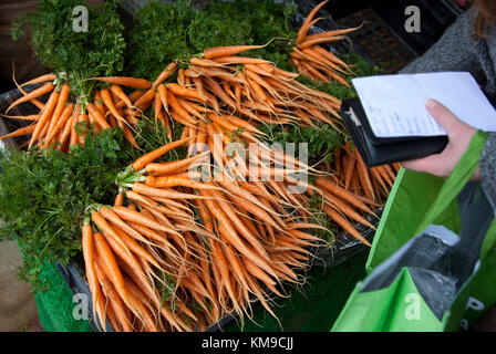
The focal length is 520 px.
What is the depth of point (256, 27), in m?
1.149
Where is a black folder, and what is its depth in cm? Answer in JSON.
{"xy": [384, 144], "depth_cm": 71.9}
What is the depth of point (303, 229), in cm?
102.8
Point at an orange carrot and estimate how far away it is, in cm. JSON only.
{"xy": [44, 116], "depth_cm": 102.0}
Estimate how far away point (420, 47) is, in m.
1.400
